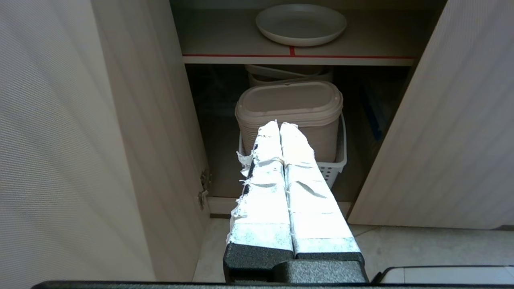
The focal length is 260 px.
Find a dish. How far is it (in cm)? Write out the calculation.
Position in the image: (300, 24)
Edges: (256, 25), (347, 25)
Size in the image = 347 − 256 = 91 px
Real size ≈ 19.9 cm
Distance = focal length × real size / size in the image = 260 × 19.9 / 91 = 56.9 cm
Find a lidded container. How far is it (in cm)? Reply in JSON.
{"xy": [289, 108], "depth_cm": 56.4}
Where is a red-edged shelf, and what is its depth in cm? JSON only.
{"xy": [224, 38], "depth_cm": 58.5}
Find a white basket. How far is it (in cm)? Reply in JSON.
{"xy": [335, 164], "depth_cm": 60.9}
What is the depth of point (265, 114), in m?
0.57
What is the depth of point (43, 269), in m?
0.24
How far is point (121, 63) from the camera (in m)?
0.32
